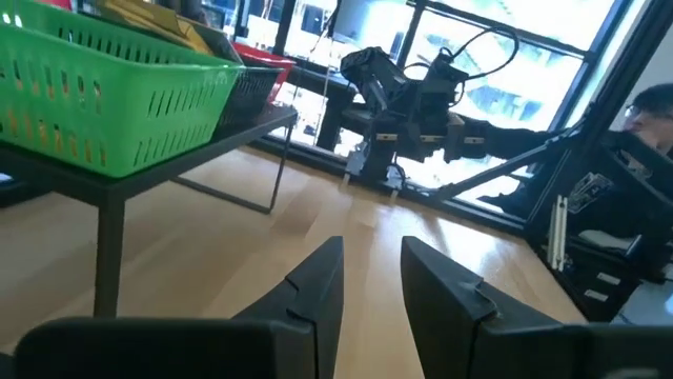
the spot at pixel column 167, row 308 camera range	12 inches
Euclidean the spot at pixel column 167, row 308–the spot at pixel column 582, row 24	139 inches
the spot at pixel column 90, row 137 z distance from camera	6 inches
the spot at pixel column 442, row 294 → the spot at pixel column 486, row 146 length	21 inches
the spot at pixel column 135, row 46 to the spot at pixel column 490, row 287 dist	10 inches
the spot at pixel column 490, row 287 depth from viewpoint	3 inches
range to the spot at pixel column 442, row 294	3 inches
